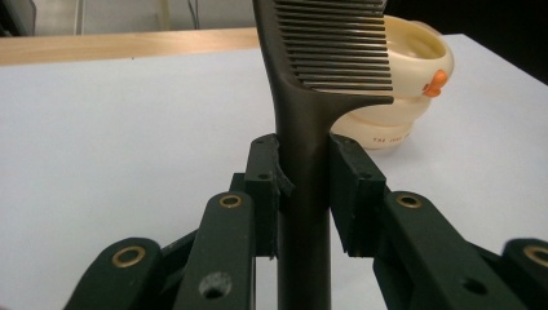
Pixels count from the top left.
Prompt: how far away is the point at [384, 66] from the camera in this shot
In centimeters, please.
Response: 10.2 centimeters

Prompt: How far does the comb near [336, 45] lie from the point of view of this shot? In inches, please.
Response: 3.7 inches

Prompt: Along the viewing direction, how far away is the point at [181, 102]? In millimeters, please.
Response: 287 millimeters

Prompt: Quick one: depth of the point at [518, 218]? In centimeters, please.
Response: 25.5 centimeters

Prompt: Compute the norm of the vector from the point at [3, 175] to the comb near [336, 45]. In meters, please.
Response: 0.250 meters

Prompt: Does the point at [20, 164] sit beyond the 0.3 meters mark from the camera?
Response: no

